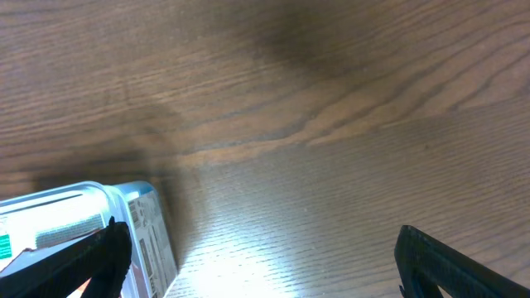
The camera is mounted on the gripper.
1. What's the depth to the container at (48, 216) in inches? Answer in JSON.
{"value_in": 8.6}
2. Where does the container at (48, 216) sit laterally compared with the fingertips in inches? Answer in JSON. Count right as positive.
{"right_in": -6.9}
